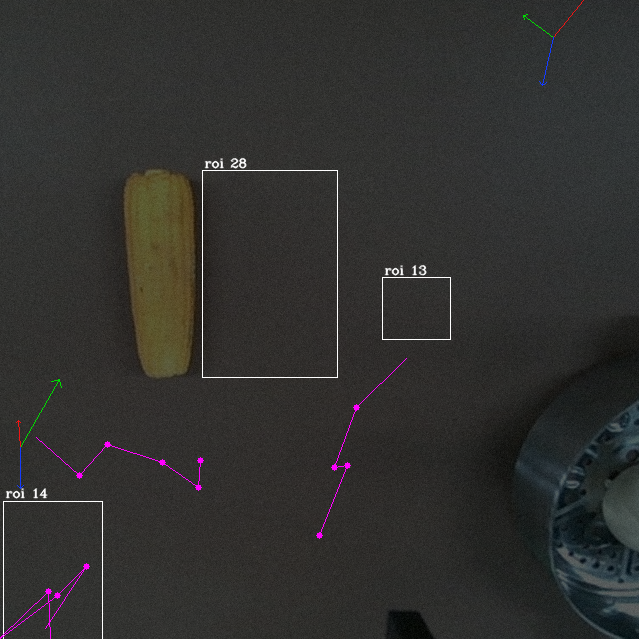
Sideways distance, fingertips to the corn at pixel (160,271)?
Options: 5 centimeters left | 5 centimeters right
5 centimeters left
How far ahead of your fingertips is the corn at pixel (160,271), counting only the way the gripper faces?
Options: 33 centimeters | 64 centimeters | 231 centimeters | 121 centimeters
33 centimeters
